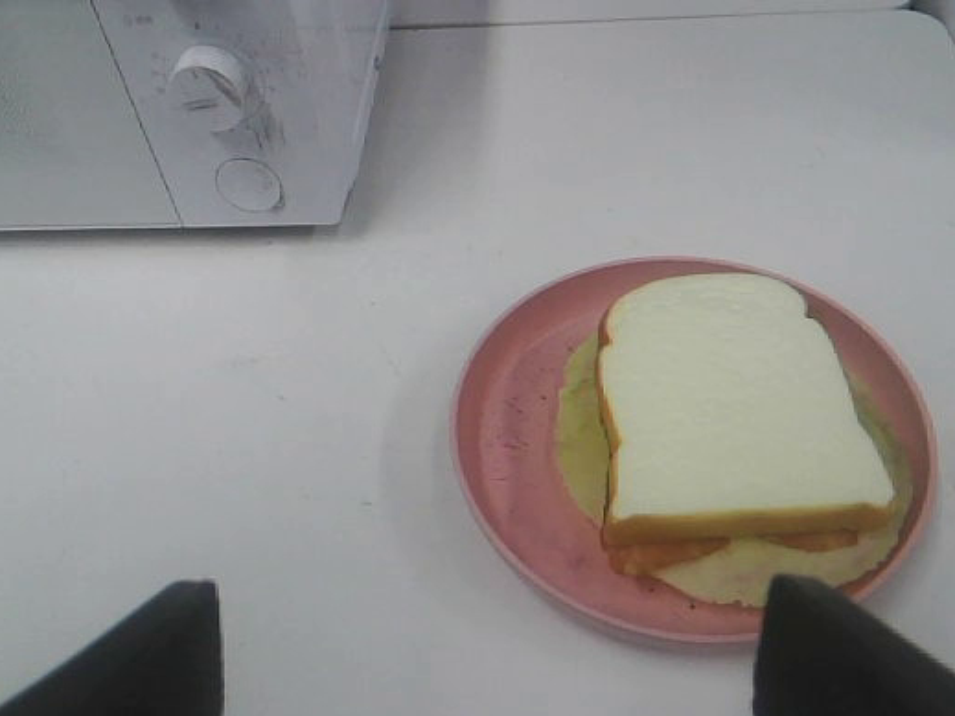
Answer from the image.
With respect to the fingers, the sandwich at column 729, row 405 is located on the right.
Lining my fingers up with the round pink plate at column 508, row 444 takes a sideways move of 0.015 metres right.
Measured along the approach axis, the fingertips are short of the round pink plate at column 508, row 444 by 0.292 metres.
